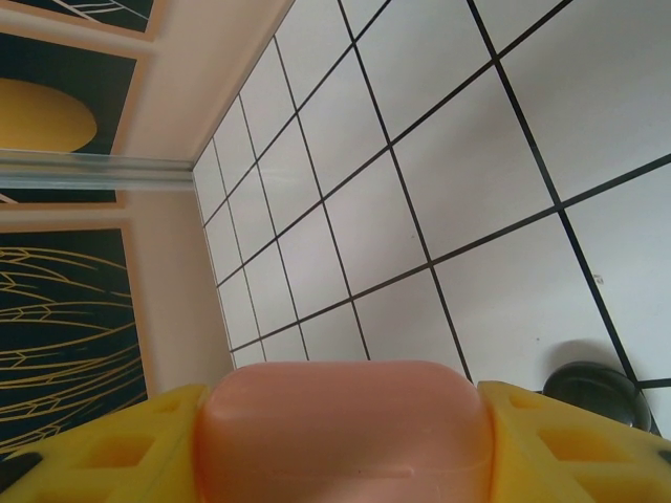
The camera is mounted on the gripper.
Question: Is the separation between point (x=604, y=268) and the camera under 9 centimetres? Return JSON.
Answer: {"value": false}

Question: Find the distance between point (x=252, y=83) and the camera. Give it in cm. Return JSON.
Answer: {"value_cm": 49.5}

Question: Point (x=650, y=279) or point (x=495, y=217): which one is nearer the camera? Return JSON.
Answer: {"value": "point (x=650, y=279)"}

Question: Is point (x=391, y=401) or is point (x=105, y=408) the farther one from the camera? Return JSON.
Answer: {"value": "point (x=105, y=408)"}

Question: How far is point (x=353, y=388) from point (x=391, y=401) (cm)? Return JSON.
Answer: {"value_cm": 0.8}

